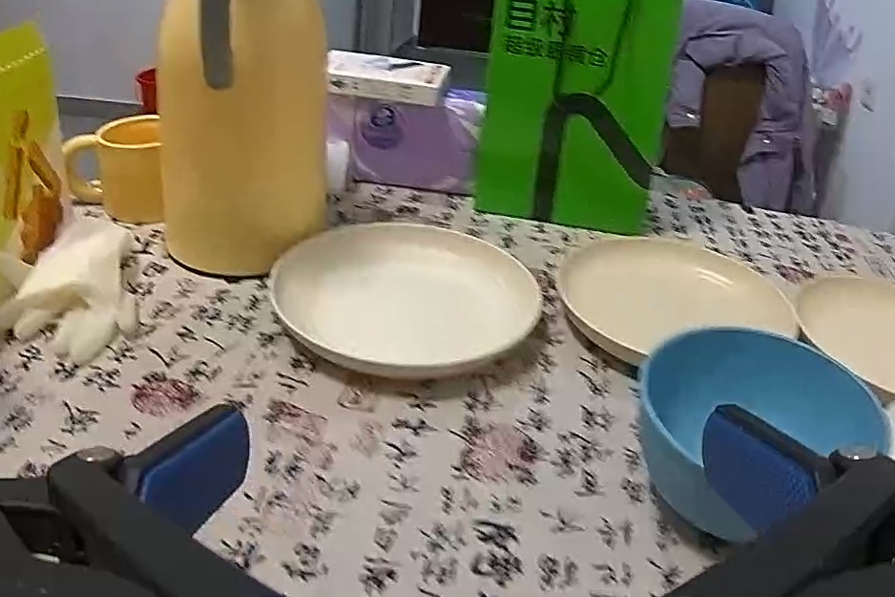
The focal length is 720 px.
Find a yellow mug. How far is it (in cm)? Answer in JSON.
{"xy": [128, 149], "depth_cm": 57.6}
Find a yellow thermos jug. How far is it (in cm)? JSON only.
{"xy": [244, 32], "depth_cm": 46.6}
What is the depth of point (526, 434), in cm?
42.0
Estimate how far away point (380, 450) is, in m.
0.393
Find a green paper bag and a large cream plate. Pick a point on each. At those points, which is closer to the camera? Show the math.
Green paper bag: at (584, 24), depth ≈ 62.4 cm
Large cream plate: at (383, 300), depth ≈ 53.9 cm
Compare the depths: 53.9 < 62.4
Closer: large cream plate
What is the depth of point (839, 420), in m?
0.372
